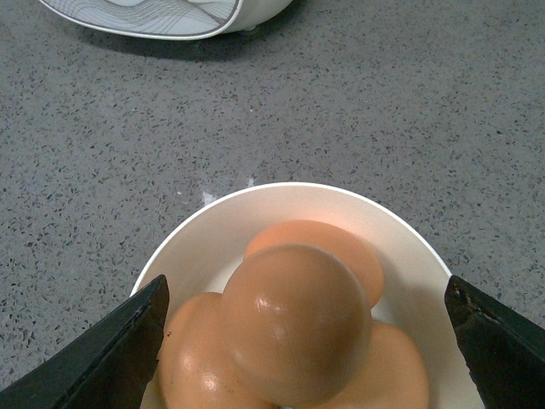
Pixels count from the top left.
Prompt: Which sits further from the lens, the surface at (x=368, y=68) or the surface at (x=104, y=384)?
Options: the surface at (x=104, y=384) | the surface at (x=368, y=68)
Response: the surface at (x=368, y=68)

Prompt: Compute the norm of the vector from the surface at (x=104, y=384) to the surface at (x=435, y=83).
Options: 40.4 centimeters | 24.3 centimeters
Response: 24.3 centimeters

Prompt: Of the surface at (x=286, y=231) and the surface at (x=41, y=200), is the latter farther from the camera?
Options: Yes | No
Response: Yes

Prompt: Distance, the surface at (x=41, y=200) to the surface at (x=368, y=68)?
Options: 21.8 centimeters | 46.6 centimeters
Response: 21.8 centimeters

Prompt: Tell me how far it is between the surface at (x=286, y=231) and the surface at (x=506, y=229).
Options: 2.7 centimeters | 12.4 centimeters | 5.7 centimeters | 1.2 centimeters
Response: 12.4 centimeters

